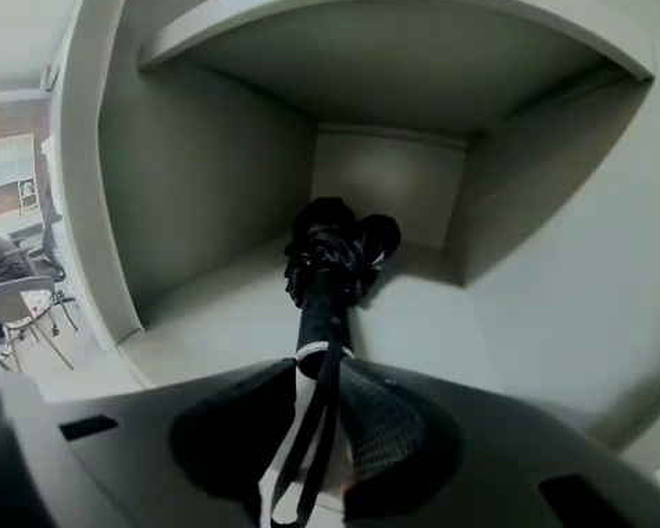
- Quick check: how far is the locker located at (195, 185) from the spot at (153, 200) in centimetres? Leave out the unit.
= 4
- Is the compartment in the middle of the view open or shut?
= It is open.
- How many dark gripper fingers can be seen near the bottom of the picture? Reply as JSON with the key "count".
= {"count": 2}
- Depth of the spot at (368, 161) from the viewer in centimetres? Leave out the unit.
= 37
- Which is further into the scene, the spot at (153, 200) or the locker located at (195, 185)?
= locker located at (195, 185)
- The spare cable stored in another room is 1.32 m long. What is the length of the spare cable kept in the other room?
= 1.32 m
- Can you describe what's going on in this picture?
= A gripper with dark fingers is at a pale, box-like compartment, with a black object that looks like a folded umbrella extending into it. A strap hangs from the near end of the black object. On the left edge, part of a bright room with chairs is visible.
